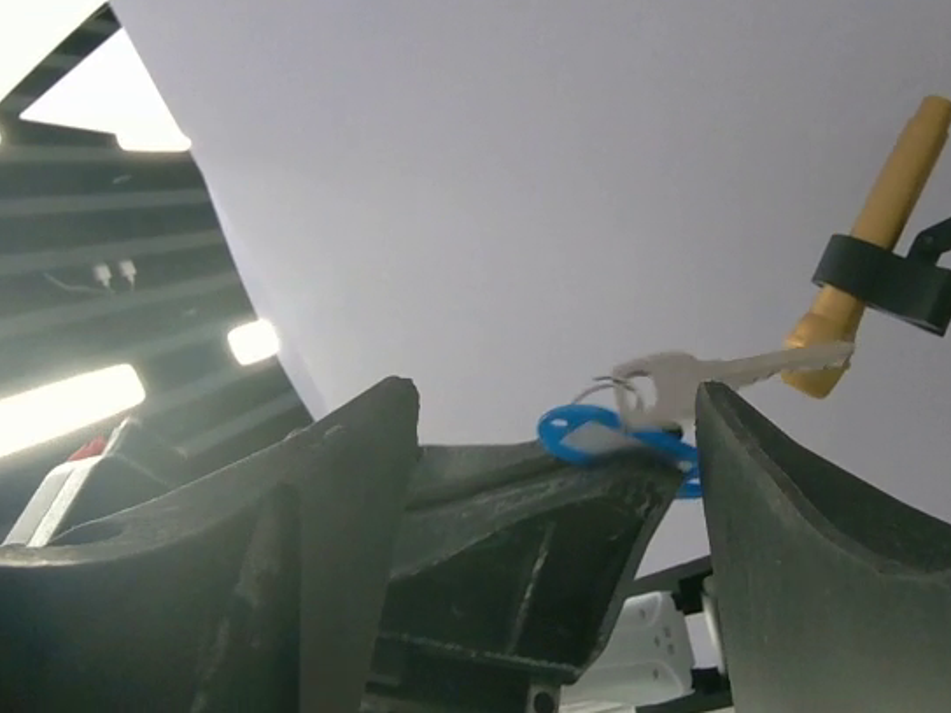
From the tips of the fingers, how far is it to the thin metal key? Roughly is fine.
1 inch.
